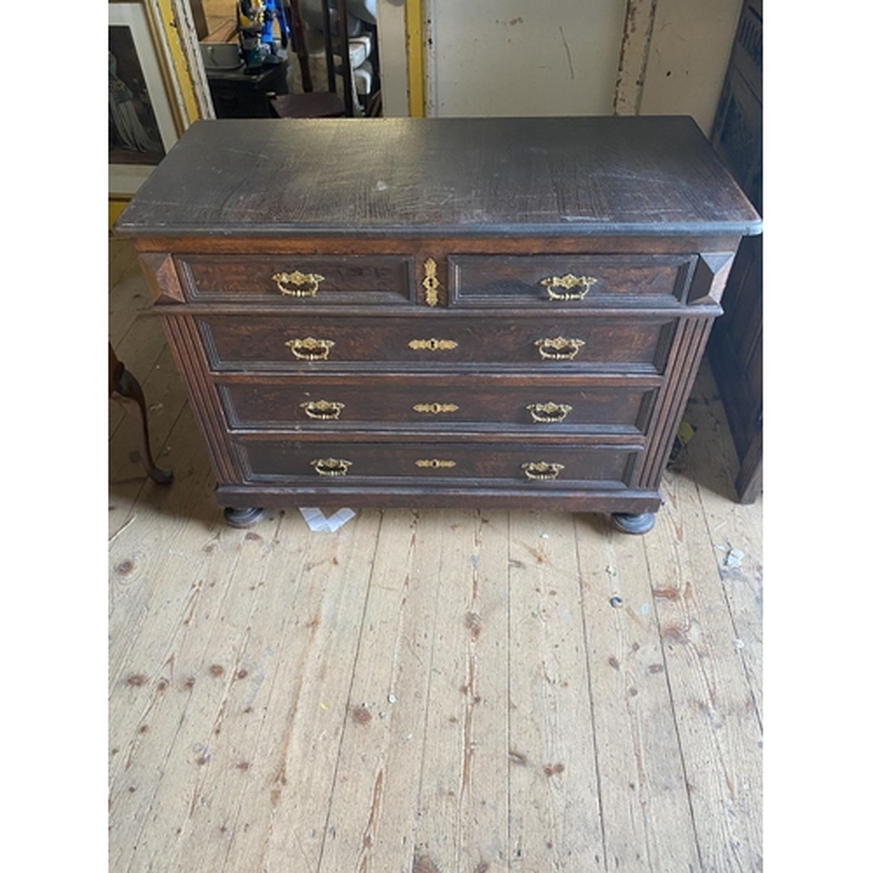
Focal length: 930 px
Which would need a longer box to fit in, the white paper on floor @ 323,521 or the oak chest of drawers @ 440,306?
the oak chest of drawers
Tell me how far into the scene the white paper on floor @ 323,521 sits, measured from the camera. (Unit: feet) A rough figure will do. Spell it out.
seven feet
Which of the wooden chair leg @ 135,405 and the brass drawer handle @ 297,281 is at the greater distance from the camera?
the wooden chair leg
